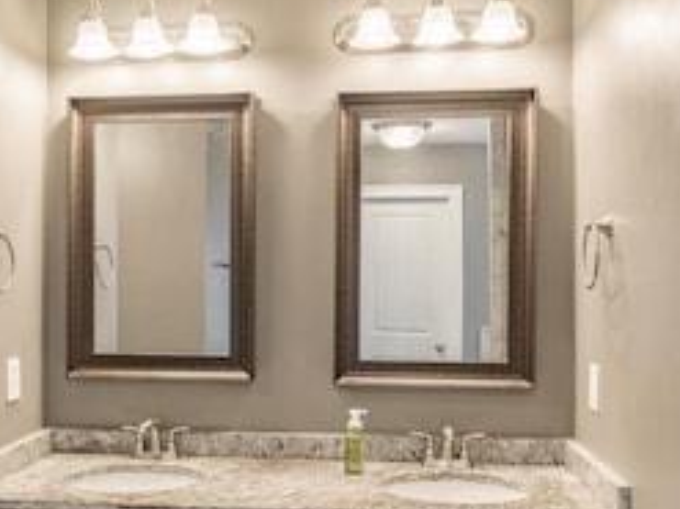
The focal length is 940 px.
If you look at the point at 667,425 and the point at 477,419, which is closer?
the point at 667,425

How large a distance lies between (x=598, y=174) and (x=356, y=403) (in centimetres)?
102

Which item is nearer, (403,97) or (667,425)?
(667,425)

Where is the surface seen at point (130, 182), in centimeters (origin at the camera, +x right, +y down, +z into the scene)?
(-70, -23, 315)

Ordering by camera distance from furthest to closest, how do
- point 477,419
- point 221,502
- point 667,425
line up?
point 477,419 → point 221,502 → point 667,425

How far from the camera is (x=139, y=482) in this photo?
9.15ft

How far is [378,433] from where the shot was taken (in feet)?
9.80

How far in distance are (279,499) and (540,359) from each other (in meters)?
1.02

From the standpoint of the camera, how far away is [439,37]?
2974 mm

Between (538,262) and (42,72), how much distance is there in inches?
68.4

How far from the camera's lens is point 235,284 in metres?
3.06

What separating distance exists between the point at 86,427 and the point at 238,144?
107 centimetres

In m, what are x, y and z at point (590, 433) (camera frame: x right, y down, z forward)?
(0.73, 0.53, 2.75)

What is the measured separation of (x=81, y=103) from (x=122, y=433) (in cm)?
111

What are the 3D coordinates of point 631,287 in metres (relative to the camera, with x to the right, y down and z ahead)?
(0.70, 0.09, 2.33)

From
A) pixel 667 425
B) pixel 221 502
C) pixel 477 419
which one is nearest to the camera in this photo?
pixel 667 425

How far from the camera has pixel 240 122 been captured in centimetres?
311

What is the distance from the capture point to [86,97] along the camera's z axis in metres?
3.16

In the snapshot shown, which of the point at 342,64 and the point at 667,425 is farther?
the point at 342,64

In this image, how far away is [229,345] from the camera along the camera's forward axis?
10.00 feet

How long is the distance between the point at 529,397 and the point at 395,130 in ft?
3.13

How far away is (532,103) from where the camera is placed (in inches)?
120

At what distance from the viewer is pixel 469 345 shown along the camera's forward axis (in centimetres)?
301
